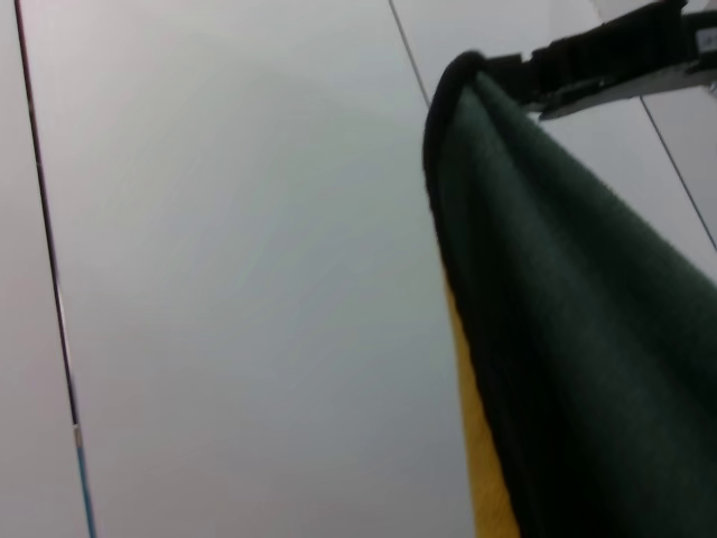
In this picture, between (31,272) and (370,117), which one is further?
(370,117)

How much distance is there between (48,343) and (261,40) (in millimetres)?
338

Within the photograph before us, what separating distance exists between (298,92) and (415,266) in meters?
0.193

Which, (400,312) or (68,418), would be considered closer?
(68,418)

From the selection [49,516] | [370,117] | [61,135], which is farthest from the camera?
[370,117]

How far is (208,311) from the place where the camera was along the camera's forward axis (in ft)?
1.660

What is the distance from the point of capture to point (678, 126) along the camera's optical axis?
2.764ft

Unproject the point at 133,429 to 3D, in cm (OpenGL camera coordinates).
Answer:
(-14.3, -10.4, -45.2)

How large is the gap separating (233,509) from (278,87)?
1.192 feet

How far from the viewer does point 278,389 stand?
19.73 inches

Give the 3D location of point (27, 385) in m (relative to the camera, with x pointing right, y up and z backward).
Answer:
(-0.206, -0.072, -0.438)

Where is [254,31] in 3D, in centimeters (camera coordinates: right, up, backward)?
(-8.9, 22.3, -63.5)

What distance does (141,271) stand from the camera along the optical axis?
19.61 inches

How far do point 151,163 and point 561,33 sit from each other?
55.1 cm

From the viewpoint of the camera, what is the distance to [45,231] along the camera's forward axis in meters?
0.480

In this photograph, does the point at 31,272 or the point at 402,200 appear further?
the point at 402,200

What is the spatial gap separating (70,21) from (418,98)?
323mm

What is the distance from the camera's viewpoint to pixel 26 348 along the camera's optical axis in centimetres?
44.7

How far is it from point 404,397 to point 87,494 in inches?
9.36

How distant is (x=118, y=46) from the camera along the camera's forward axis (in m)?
0.569

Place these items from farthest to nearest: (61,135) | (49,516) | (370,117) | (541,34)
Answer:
(541,34) → (370,117) → (61,135) → (49,516)

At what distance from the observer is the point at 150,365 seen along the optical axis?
0.473 m

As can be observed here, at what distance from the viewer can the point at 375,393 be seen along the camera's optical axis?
1.741ft
